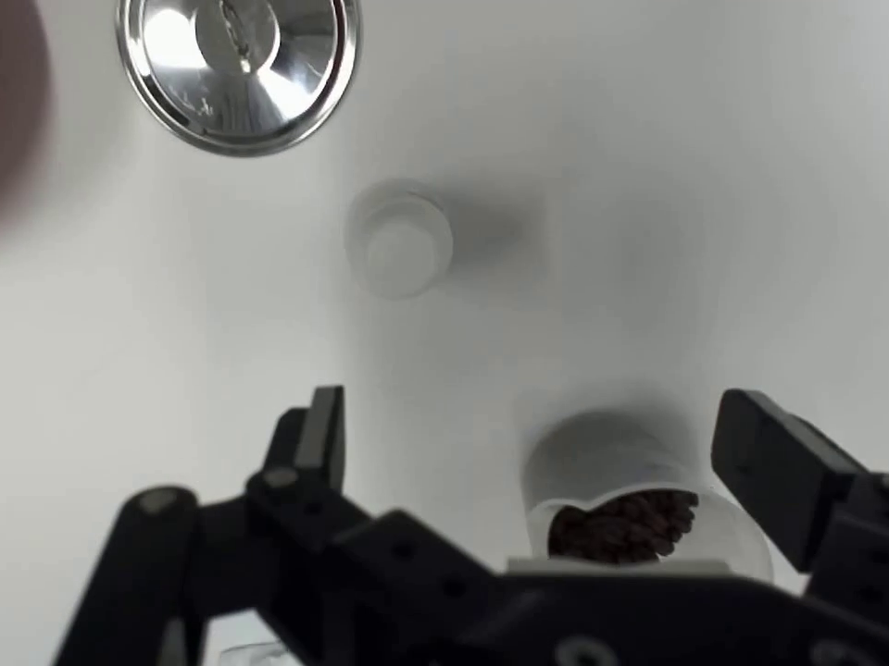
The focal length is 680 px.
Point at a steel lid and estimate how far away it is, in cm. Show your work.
Pixel: (240, 63)
Opposite edges: (130, 78), (349, 78)
Size in pixels = 349 - 130 = 219 px
Actual size ≈ 9.3 cm
Depth = focal length × actual size / size in pixels = 680 × 9.3 / 219 = 28.9 cm
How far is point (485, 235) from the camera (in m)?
0.30
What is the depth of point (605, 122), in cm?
28.5
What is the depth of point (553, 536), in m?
0.28
